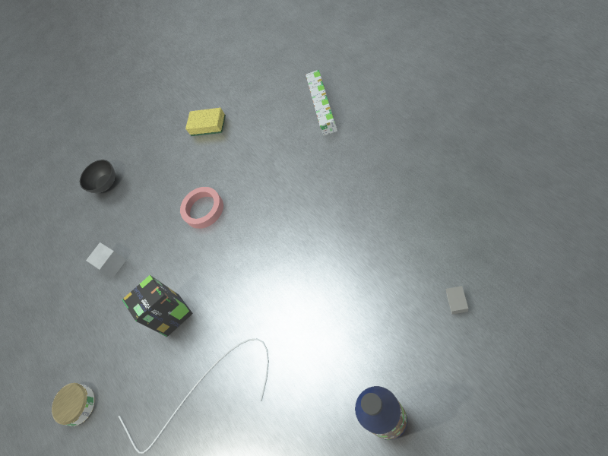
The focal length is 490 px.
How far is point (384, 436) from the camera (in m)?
0.800
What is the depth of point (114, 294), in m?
1.173
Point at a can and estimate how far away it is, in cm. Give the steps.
Location: (73, 404)
Edges: (53, 400), (92, 408)
Size in pixels = sqrt((92 - 53)^2 + (408 - 400)^2) = 40 px
True size ≈ 8.7 cm
Distance from the camera = focal length * true size / size in pixels = 490 * 8.7 / 40 = 106.6 cm
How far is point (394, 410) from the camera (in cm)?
74.4
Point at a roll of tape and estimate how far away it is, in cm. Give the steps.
Location: (210, 216)
Edges: (186, 222), (217, 192)
Size in pixels = sqrt((217 - 186)^2 + (222 - 192)^2) = 43 px
True size ≈ 10.3 cm
Distance from the camera = focal length * true size / size in pixels = 490 * 10.3 / 43 = 117.4 cm
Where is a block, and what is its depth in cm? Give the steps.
Location: (457, 300)
Edges: (453, 287), (460, 312)
Size in pixels = sqrt((460 - 453)^2 + (312 - 287)^2) = 26 px
True size ≈ 4.9 cm
Distance from the camera = focal length * true size / size in pixels = 490 * 4.9 / 26 = 92.3 cm
